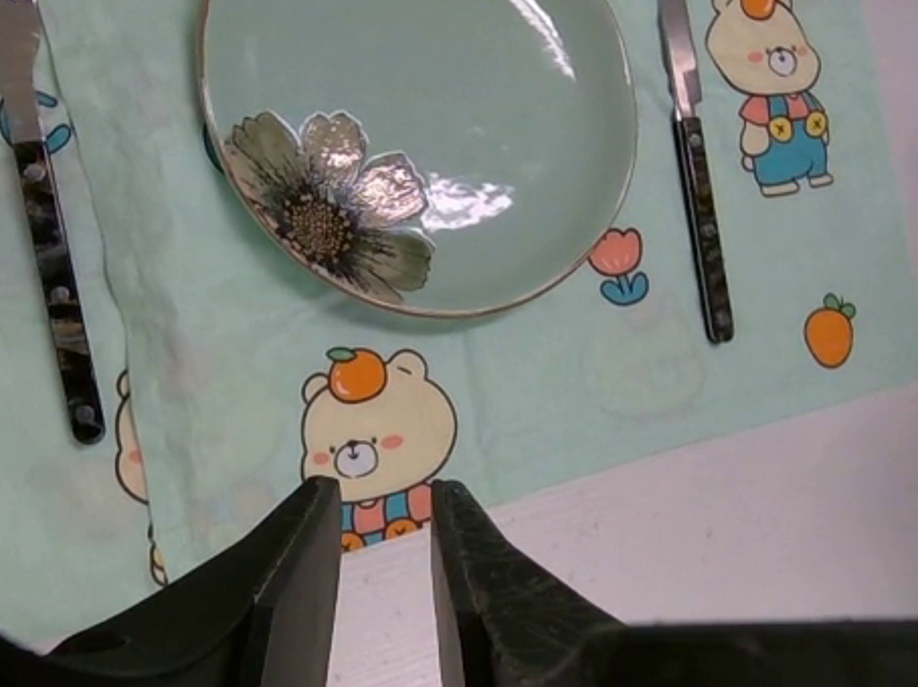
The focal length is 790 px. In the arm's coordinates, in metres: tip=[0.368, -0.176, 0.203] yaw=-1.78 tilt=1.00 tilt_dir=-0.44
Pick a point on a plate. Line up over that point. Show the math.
Plate: pixel (417, 93)
Spot straight below the gripper: (247, 476)
Offset right in the picture ~ 0.071 m
Offset up in the picture ~ 0.170 m
Picture right, in the arm's axes = (cos(yaw), sin(yaw)) = (cos(-1.78), sin(-1.78)) = (-0.208, -0.978)
Picture up, in the arm's axes = (-sin(yaw), cos(yaw)) = (0.978, -0.208)
Move = offset right * picture right + offset up * picture up = 0.071 * (-0.208, -0.978) + 0.170 * (0.978, -0.208) = (0.151, -0.105) m
Goal = tip + move = (0.368, -0.176) + (0.151, -0.105) = (0.519, -0.281) m
Length of the move = sqrt(0.151**2 + (-0.105)**2) = 0.184 m
Lined up before moving (within 0.02 m)? 0.184 >= 0.02, so no
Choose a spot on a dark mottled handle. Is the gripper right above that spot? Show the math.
Dark mottled handle: pixel (31, 154)
Spot straight below the gripper: (247, 476)
Offset right in the picture ~ -0.083 m
Offset up in the picture ~ 0.121 m
Picture right, in the arm's axes = (cos(yaw), sin(yaw)) = (cos(-1.78), sin(-1.78)) = (-0.208, -0.978)
Picture up, in the arm's axes = (-sin(yaw), cos(yaw)) = (0.978, -0.208)
Move = offset right * picture right + offset up * picture up = -0.083 * (-0.208, -0.978) + 0.121 * (0.978, -0.208) = (0.136, 0.056) m
Goal = tip + move = (0.368, -0.176) + (0.136, 0.056) = (0.504, -0.120) m
Length of the move = sqrt(0.136**2 + 0.056**2) = 0.147 m
Lined up (within 0.02 m)? 0.147 >= 0.02, so no
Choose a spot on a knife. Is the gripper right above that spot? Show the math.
Knife: pixel (674, 13)
Spot straight below the gripper: (247, 476)
Offset right in the picture ~ 0.210 m
Offset up in the picture ~ 0.234 m
Picture right, in the arm's axes = (cos(yaw), sin(yaw)) = (cos(-1.78), sin(-1.78)) = (-0.208, -0.978)
Picture up, in the arm's axes = (-sin(yaw), cos(yaw)) = (0.978, -0.208)
Move = offset right * picture right + offset up * picture up = 0.210 * (-0.208, -0.978) + 0.234 * (0.978, -0.208) = (0.185, -0.254) m
Goal = tip + move = (0.368, -0.176) + (0.185, -0.254) = (0.553, -0.430) m
Length of the move = sqrt(0.185**2 + (-0.254)**2) = 0.314 m
Lined up (within 0.02 m)? 0.314 >= 0.02, so no
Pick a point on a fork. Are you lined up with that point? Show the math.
Fork: pixel (5, 17)
Spot straight below the gripper: (247, 476)
Offset right in the picture ~ -0.094 m
Offset up in the picture ~ 0.174 m
Picture right, in the arm's axes = (cos(yaw), sin(yaw)) = (cos(-1.78), sin(-1.78)) = (-0.208, -0.978)
Picture up, in the arm's axes = (-sin(yaw), cos(yaw)) = (0.978, -0.208)
Move = offset right * picture right + offset up * picture up = -0.094 * (-0.208, -0.978) + 0.174 * (0.978, -0.208) = (0.190, 0.056) m
Goal = tip + move = (0.368, -0.176) + (0.190, 0.056) = (0.558, -0.120) m
Length of the move = sqrt(0.190**2 + 0.056**2) = 0.198 m
Lined up (within 0.02 m)? 0.198 >= 0.02, so no
